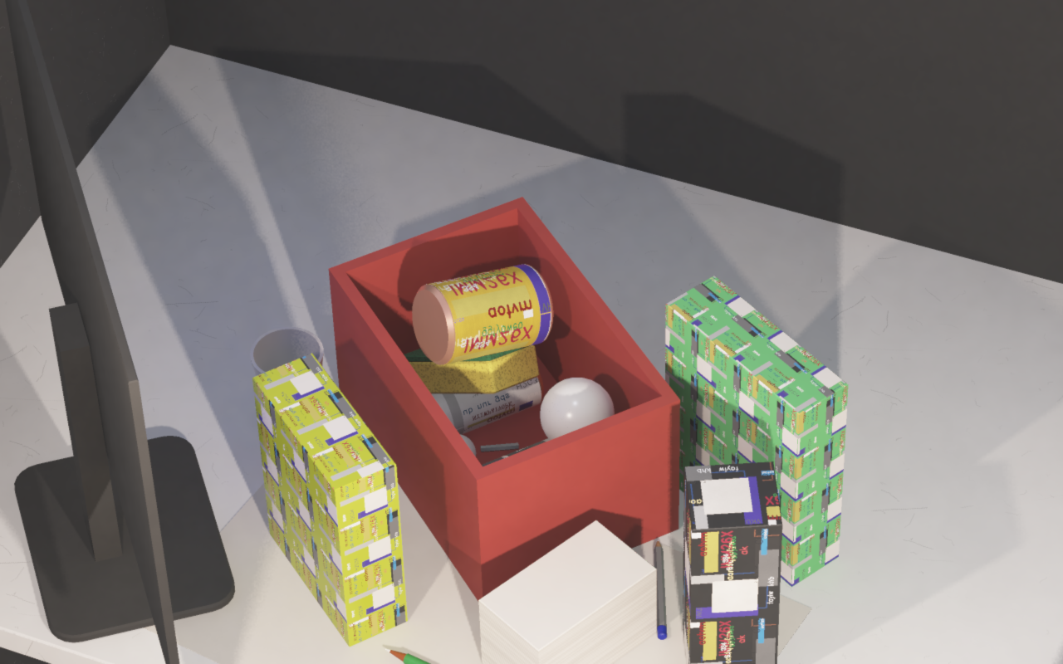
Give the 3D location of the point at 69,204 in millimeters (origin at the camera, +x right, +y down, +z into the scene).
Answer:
(-378, -104, 2902)

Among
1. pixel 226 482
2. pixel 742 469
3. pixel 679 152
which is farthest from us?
pixel 679 152

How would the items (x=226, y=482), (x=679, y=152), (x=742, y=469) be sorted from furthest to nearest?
(x=679, y=152), (x=226, y=482), (x=742, y=469)

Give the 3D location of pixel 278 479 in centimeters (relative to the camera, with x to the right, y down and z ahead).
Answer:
(-22.4, 13.1, 314.2)

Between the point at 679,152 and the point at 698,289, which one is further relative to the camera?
the point at 679,152

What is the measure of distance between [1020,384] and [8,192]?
3.275 ft

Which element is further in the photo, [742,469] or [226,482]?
[226,482]

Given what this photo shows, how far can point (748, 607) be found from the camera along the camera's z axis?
3.03 m

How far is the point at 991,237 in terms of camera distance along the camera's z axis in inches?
135.64

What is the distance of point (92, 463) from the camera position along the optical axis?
3121 millimetres

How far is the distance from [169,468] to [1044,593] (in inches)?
31.89

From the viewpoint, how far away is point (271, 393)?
10.105 ft

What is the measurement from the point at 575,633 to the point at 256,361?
447mm

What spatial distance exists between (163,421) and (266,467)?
0.707 feet

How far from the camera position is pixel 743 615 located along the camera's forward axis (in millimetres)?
3035

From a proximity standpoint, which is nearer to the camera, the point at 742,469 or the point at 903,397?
the point at 742,469

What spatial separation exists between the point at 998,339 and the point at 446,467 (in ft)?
1.97

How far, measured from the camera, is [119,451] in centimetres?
296.0

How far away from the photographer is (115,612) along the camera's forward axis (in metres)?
3.17

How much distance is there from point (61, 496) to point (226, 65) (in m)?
0.63

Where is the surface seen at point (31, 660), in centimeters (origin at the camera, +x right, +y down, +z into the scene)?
(-53.9, 35.4, 382.3)

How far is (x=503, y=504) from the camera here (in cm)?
308.9

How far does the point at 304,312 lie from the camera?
344.5cm
